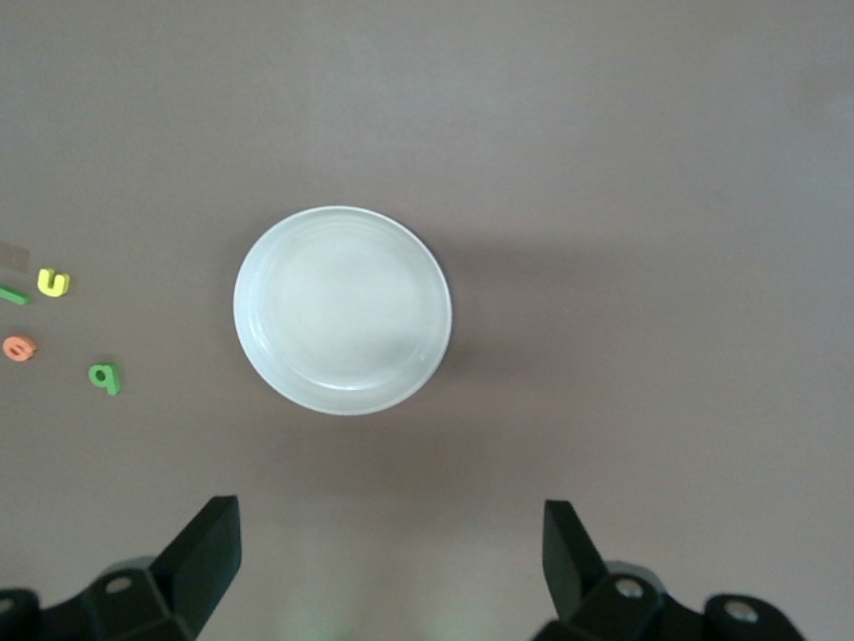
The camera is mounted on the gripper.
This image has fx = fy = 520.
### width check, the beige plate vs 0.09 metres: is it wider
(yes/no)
yes

